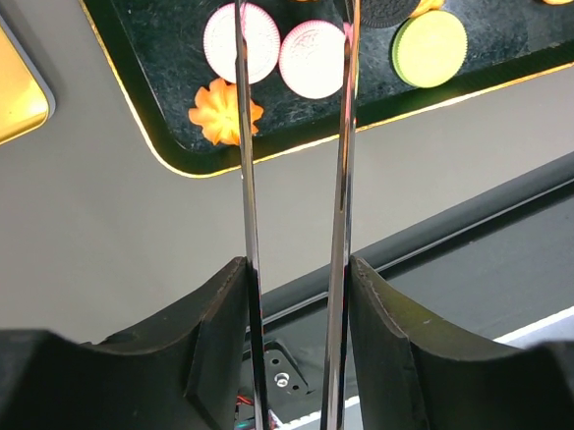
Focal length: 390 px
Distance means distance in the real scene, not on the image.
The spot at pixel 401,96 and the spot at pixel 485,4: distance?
The spot at pixel 401,96 and the spot at pixel 485,4 are 7.2 cm apart.
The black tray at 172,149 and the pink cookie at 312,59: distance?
The black tray at 172,149 and the pink cookie at 312,59 are 10.5 cm apart.
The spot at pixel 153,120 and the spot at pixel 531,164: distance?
The spot at pixel 153,120 and the spot at pixel 531,164 are 27.6 cm apart.
